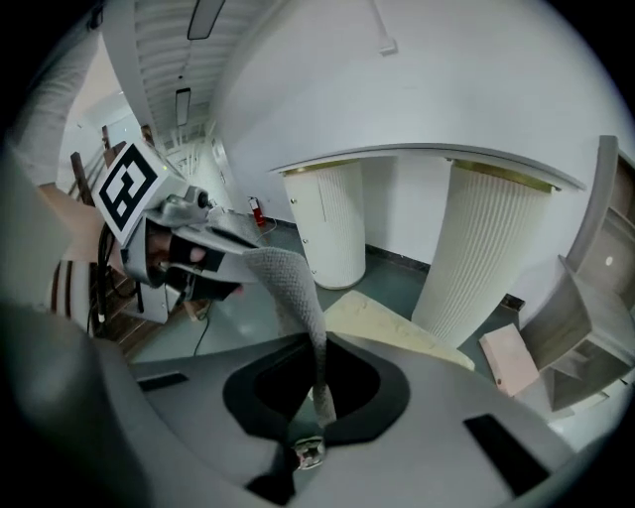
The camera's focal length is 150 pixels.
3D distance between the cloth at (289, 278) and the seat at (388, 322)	28.8 cm.
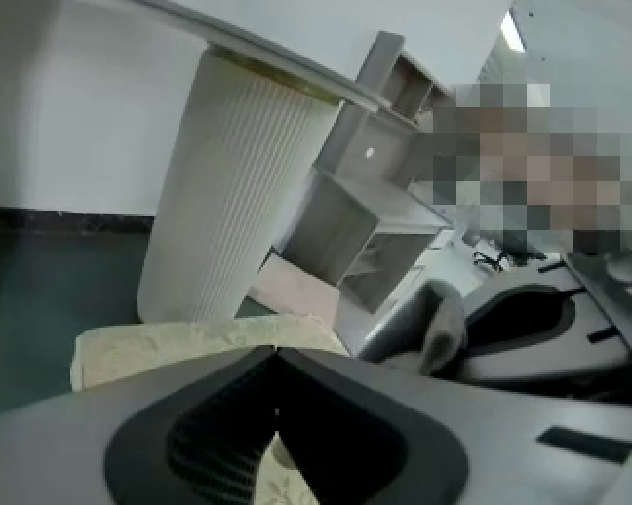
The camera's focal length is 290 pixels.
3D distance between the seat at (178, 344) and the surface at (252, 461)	26.0 cm.
